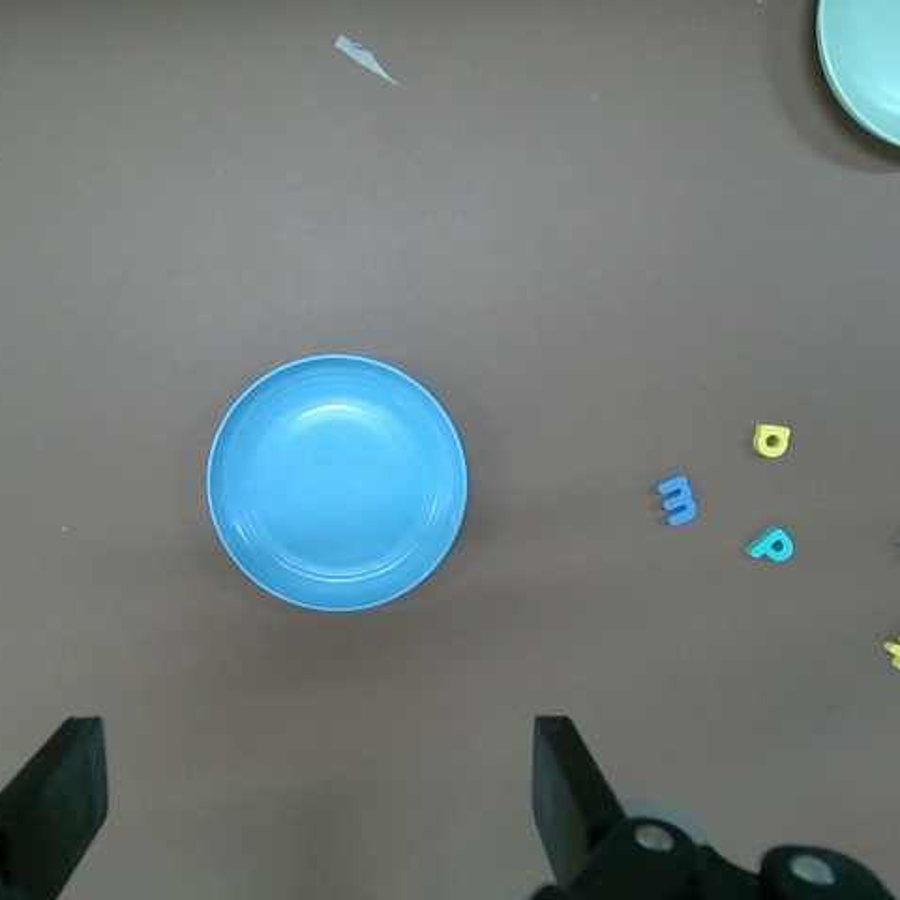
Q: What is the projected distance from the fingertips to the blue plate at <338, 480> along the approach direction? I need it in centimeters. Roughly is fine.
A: 41
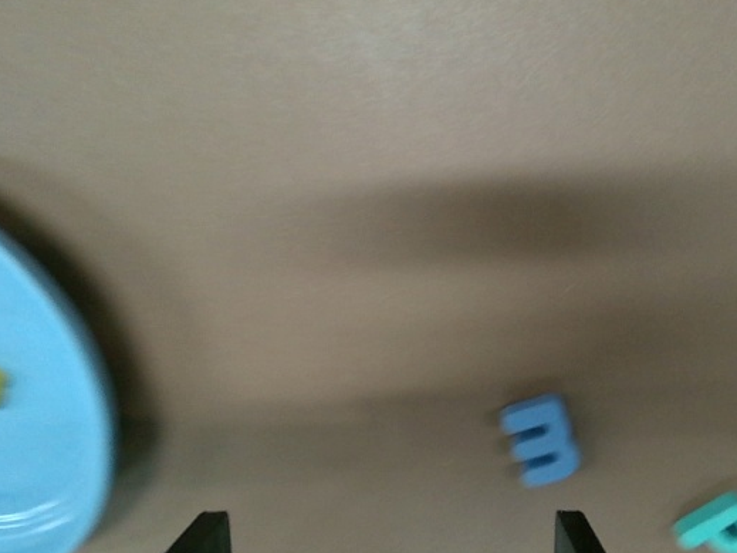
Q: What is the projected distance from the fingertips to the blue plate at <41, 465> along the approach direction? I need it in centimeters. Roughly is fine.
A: 8
